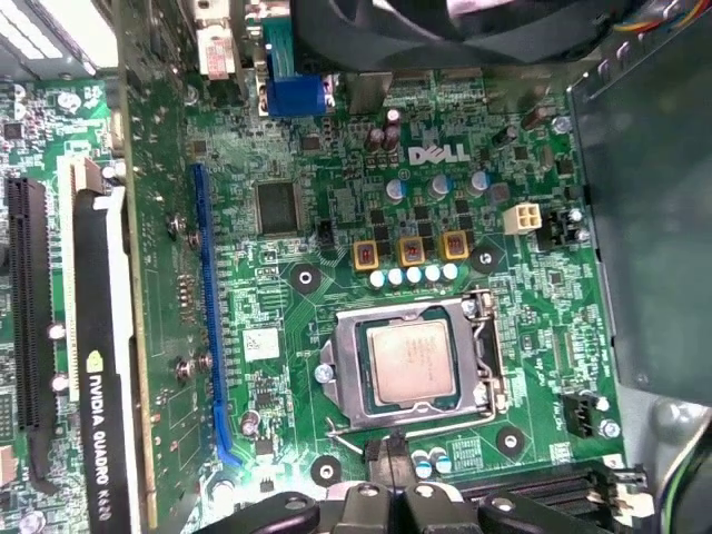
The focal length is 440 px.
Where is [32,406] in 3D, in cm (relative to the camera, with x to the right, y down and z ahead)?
(-11.1, 4.6, 14.9)

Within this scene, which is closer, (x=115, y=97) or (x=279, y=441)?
(x=115, y=97)

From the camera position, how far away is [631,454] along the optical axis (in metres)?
0.193

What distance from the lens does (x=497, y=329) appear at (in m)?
0.182

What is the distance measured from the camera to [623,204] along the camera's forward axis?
0.598 feet

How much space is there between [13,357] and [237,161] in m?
0.110

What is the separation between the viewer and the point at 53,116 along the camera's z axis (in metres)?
0.170

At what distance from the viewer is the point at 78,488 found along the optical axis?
15.7 centimetres

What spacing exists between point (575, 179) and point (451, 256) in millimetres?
71

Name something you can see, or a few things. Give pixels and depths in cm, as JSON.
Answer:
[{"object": "graphics card", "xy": [100, 367], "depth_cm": 9.7}, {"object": "green motherboard", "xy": [334, 234], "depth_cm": 17.7}, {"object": "cpu", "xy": [413, 365], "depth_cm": 17.1}]

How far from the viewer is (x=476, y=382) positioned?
17.6cm

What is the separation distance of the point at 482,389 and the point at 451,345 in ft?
0.075

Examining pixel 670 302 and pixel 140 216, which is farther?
pixel 670 302

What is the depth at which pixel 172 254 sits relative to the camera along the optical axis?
0.125m

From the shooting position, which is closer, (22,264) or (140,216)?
(140,216)

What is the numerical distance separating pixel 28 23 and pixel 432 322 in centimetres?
17.3

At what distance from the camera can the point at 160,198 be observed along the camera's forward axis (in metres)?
0.119

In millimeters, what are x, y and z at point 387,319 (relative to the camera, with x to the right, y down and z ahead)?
(12, 19, 172)
